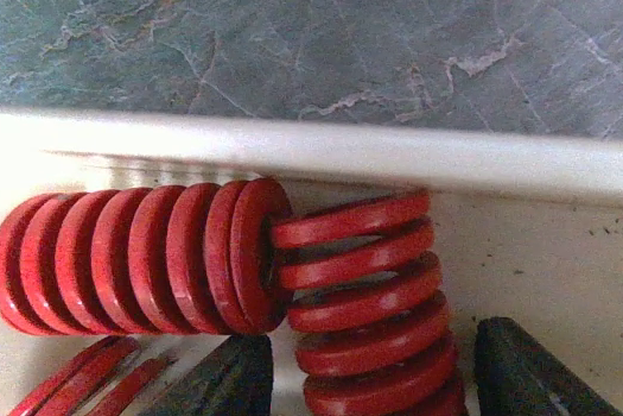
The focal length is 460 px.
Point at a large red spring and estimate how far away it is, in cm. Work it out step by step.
Position in the image: (383, 395)
Endpoints: (297, 359), (448, 331)
Apparent size = √((448 - 297)² + (359 - 331)²) = 154 px
Physical size ≈ 2.6 cm
Depth = focal length · physical size / apparent size = 460 · 2.6 / 154 = 7.8 cm
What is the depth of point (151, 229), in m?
0.08
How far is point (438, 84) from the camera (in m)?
0.10
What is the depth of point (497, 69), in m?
0.10
